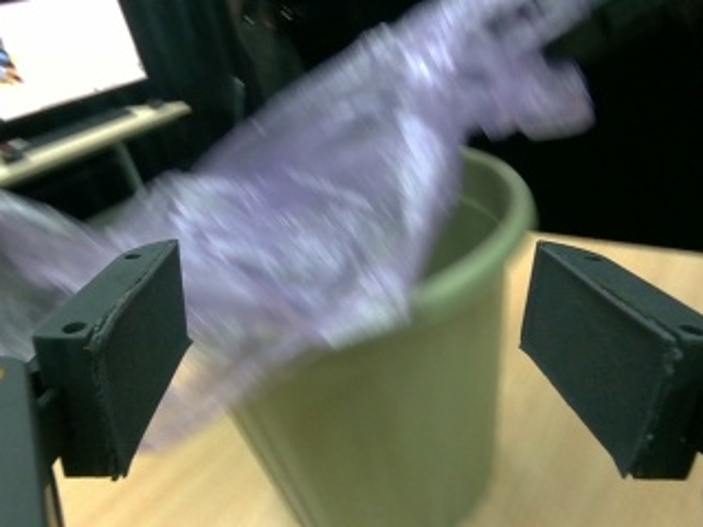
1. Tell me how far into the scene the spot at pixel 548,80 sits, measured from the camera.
0.18 metres
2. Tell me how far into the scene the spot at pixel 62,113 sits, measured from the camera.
1.78 metres
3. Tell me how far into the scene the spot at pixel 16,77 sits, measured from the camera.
1.59 metres
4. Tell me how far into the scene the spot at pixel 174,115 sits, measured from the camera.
1.64 metres
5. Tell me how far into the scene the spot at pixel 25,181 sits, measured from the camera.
1.78 metres
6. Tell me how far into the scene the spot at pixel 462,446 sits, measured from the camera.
0.27 metres
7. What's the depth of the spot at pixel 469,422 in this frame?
0.26 metres
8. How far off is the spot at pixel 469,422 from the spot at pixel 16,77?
1.97 metres
